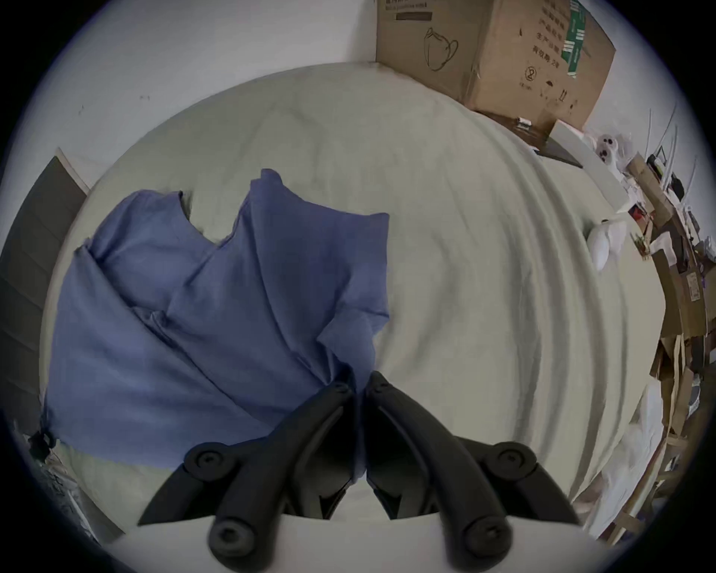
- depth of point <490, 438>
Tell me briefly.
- Somewhere near 8.8 cm.
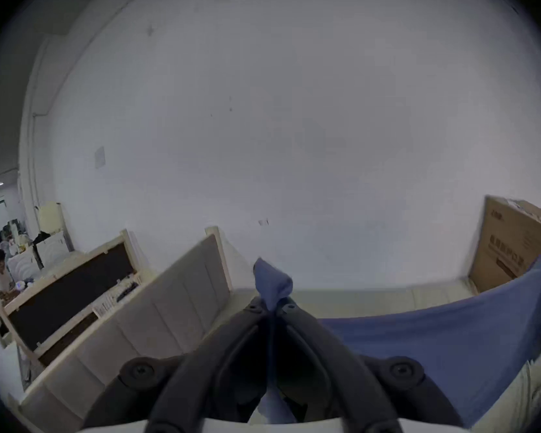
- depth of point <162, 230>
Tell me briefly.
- Somewhere near 105.7 cm.
